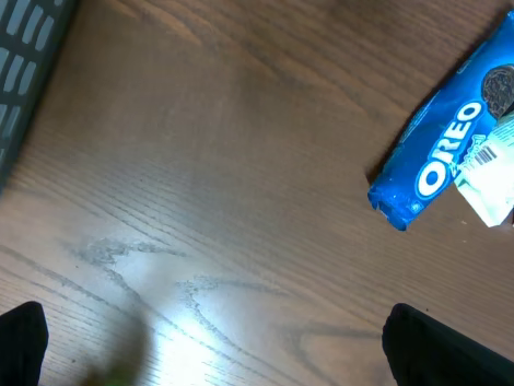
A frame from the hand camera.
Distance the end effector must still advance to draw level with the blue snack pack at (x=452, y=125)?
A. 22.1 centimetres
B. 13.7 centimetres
A.
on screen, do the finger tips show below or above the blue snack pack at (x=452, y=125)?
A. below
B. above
A.
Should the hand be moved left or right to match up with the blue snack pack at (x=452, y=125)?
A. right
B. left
A.
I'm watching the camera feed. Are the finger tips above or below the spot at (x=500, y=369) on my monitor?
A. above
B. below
A.
